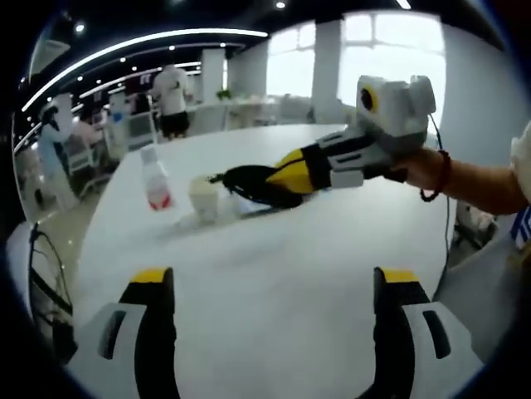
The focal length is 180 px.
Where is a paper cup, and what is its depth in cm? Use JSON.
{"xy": [203, 198], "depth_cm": 30.3}
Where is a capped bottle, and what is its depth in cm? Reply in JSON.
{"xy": [153, 176], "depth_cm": 24.3}
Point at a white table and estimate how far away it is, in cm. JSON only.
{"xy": [274, 275], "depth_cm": 25.2}
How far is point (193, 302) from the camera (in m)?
0.20
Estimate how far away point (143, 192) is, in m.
0.42
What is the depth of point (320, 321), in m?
0.19
